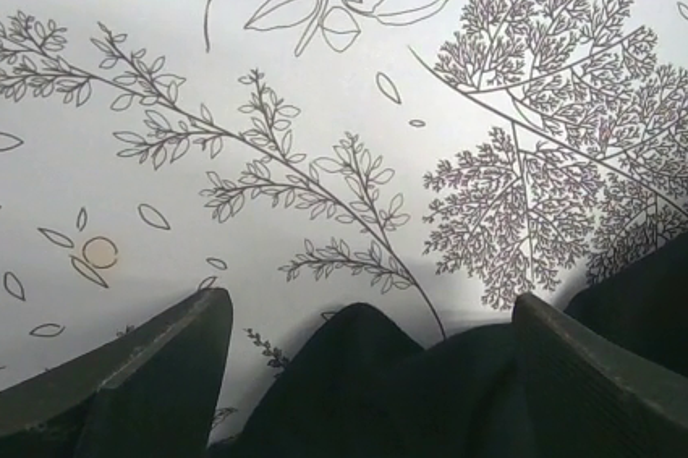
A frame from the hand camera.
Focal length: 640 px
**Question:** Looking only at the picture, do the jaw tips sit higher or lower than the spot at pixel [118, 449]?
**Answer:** In the picture, the jaw tips appear higher than the spot at pixel [118, 449].

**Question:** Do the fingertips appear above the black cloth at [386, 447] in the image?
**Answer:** Yes.

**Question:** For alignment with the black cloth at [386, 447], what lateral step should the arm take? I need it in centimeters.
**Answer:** Should be 0.5 cm to the right.

